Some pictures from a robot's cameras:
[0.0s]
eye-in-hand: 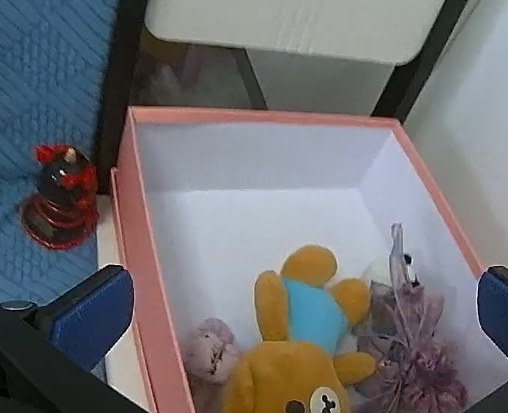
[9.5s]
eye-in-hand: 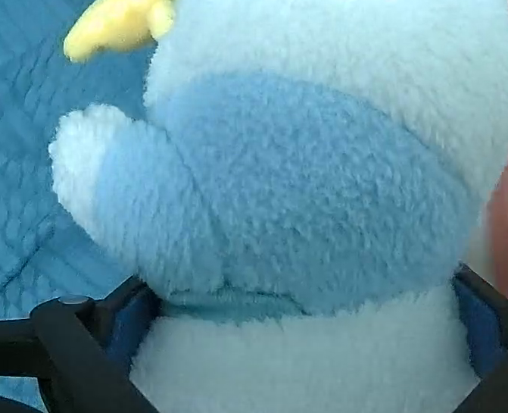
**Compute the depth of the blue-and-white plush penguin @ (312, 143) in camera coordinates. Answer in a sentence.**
The range from the camera to the blue-and-white plush penguin @ (312, 143) is 9.4 centimetres.

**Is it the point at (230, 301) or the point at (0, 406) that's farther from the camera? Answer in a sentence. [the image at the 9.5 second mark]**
For the point at (230, 301) versus the point at (0, 406), the deeper object is the point at (230, 301).

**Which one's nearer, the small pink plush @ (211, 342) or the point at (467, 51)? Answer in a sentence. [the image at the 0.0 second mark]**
Weighing the small pink plush @ (211, 342) against the point at (467, 51) for camera distance, the nearer is the small pink plush @ (211, 342).

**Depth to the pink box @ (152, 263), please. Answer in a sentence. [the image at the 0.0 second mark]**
Seen from the camera, the pink box @ (152, 263) lies at a depth of 42.6 centimetres.

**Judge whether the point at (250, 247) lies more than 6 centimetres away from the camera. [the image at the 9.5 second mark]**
Yes.

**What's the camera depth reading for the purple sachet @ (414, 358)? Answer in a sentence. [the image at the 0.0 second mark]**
The purple sachet @ (414, 358) appears at a camera distance of 48.5 centimetres.

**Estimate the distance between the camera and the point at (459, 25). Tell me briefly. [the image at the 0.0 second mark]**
The scene depth at the point at (459, 25) is 64.7 centimetres.

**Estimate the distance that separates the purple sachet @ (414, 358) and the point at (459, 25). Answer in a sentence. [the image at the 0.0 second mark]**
The point at (459, 25) lies at a distance from the purple sachet @ (414, 358) of about 41.3 centimetres.

